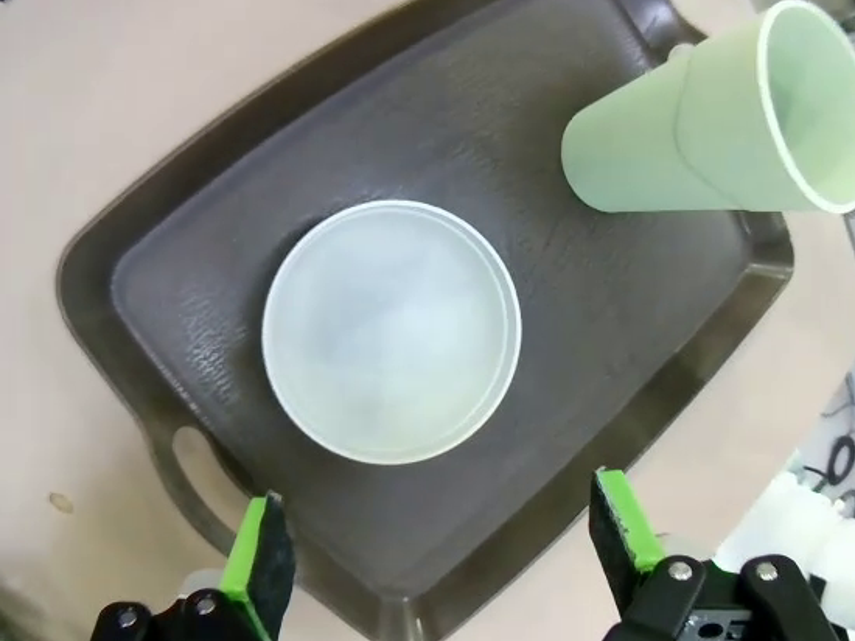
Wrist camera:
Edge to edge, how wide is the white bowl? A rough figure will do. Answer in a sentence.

It measures about 113 mm.

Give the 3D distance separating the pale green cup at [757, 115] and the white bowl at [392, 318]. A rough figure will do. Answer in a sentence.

The distance is about 191 mm.

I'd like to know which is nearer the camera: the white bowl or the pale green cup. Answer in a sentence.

That's the pale green cup.

